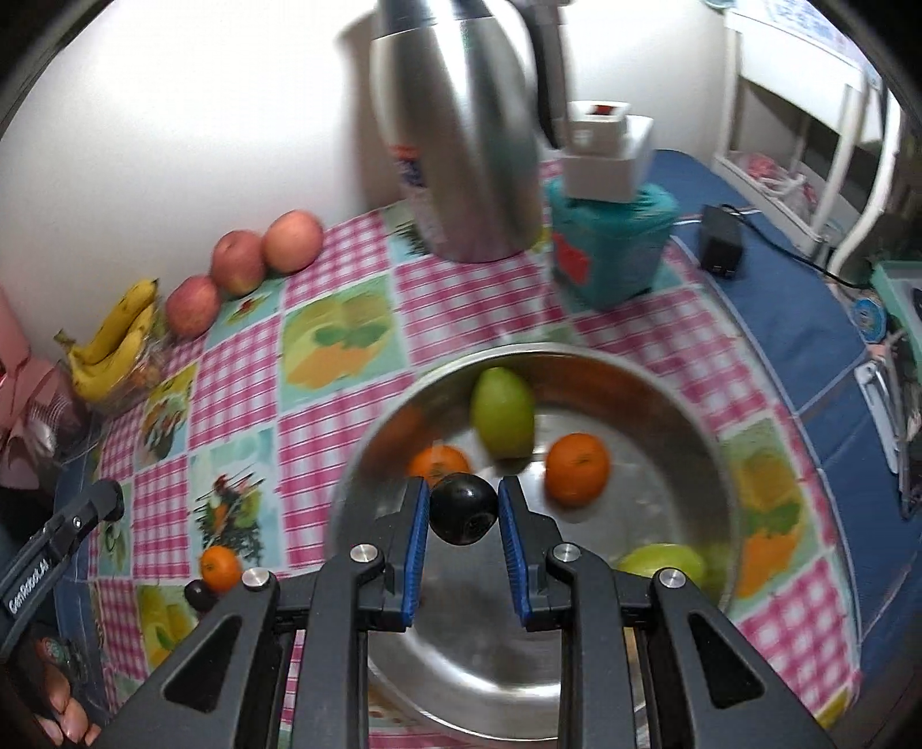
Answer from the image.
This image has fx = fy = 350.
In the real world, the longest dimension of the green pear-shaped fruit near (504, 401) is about 52 millimetres.
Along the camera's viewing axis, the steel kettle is 184 millimetres out.
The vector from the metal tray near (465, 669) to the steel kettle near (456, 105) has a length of 361 millimetres.
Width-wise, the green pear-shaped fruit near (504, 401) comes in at 36 millimetres.
